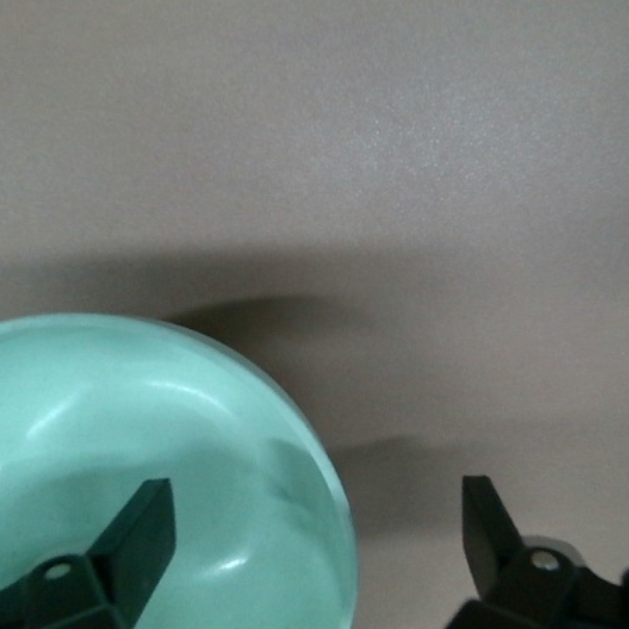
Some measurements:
[request] How far should the fingers shift up or down, in the wrist frame, to be in line with the green bowl at (39, 419)? (in mm)
[reply] I'd say 20 millimeters up.
[request] Tell me the sideways offset of the green bowl at (39, 419) relative to the end effector. (in mm)
[reply] About 87 millimeters to the left, I think.
[request] how far forward must the claw go to be level with the green bowl at (39, 419)
(in mm)
[reply] Something like 8 millimeters.
